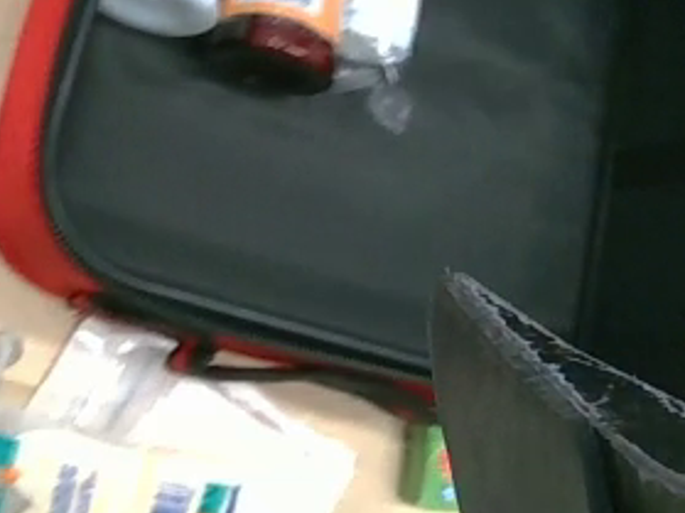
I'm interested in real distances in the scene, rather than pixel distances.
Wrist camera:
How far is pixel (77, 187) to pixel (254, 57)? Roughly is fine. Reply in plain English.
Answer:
It comes to 72mm.
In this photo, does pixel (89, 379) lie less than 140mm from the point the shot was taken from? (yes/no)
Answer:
No.
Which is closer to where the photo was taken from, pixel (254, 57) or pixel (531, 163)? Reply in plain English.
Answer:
It's pixel (254, 57).
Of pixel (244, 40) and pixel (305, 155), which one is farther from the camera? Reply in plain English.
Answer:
The more distant is pixel (305, 155).
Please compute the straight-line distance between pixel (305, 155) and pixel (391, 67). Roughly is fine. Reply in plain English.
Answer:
Just about 45mm.
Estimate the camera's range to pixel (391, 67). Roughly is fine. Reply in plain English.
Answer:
Somewhere near 333mm.
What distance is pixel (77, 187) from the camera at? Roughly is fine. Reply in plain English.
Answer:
Looks like 309mm.
